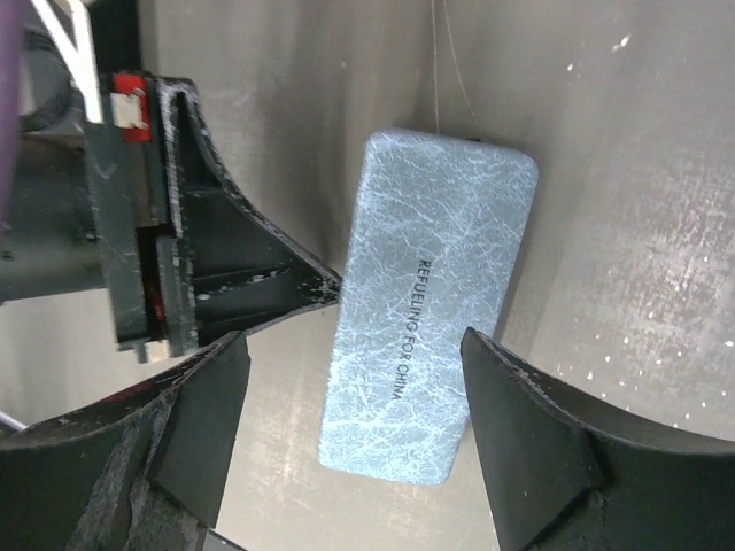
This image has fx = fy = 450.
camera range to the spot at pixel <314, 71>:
22.1 cm
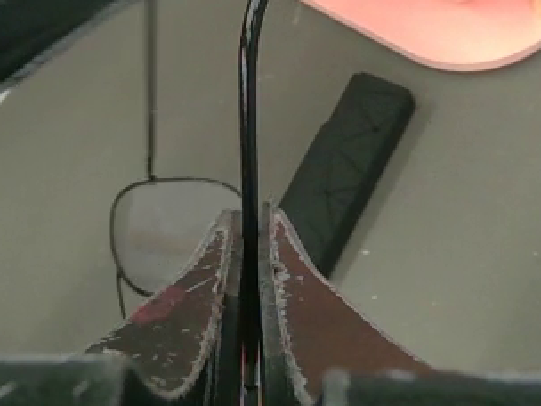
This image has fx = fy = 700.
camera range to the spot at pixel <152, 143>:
63.7 cm
